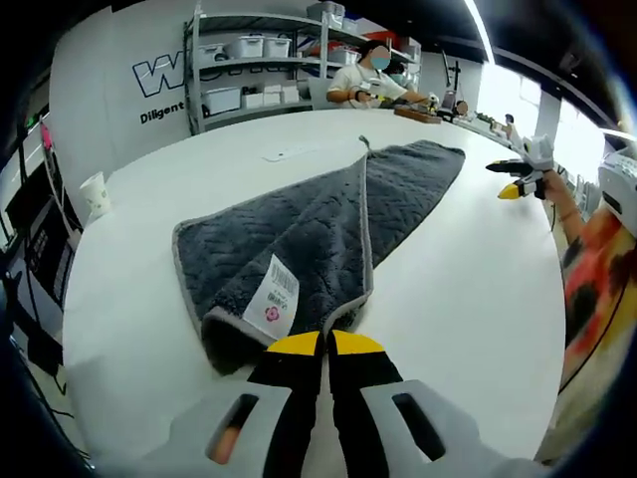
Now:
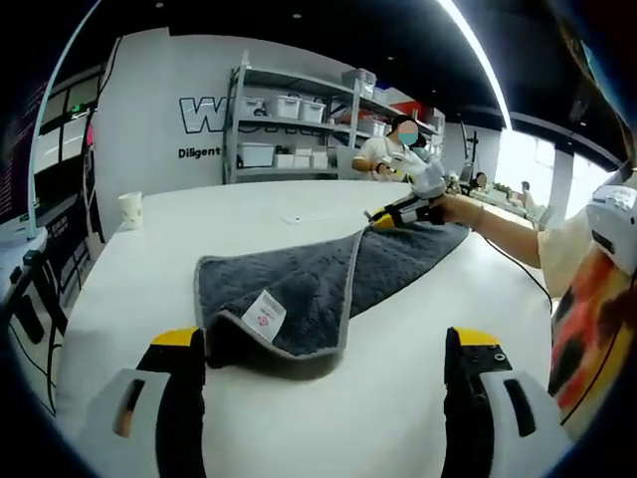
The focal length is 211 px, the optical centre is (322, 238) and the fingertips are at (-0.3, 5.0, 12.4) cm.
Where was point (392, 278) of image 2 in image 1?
[407, 213]
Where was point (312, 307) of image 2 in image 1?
[329, 270]
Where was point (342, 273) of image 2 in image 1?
[355, 214]
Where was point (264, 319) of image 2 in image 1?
[273, 310]
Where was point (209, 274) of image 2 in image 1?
[190, 244]
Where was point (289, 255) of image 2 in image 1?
[279, 198]
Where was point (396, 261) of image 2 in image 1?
[405, 192]
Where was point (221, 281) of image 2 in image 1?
[206, 250]
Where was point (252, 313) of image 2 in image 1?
[257, 305]
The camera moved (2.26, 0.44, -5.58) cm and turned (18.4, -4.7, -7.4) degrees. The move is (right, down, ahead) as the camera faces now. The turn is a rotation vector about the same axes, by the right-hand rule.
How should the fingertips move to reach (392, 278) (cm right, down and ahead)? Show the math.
Same point in image 1: (407, 213)
Lens distortion: small
Corrected for the turn = (407, 213) rotated by (-18.4, 4.7, 7.4) degrees = (428, 295)
Disparity in x = 428 − 392 = 36 px
Pixels from centre = 428 − 322 = 106 px
Depth = (focal length × move right − pixels from centre × move ahead) / disparity = (211 × 2.26 − 106 × (-5.58)) / 36 = (476.86 − (-591.48)) / 36 = 1068.34 / 36 = 29.7 cm
Right of the camera ≈ 10.4 cm
Down from the camera ≈ 5.9 cm
From the fingertips = (right, down, depth) − fingertips = (10.4, 5.9, 29.7) − (-0.3, 5.0, 12.4) = (10.7, 0.9, 17.3) cm
Between the fingers? no
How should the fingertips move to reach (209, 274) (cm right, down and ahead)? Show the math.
Same point in image 1: (190, 244)
Lens distortion: too large to triangulate
Depth by eye ≈ 25.2 cm
Right of the camera ≈ -15.1 cm
Down from the camera ≈ 4.8 cm
From the fingertips = (right, down, depth) − fingertips = (-15.1, 4.8, 25.2) − (-0.3, 5.0, 12.4) = (-14.8, -0.2, 12.8) cm
Between the fingers? no
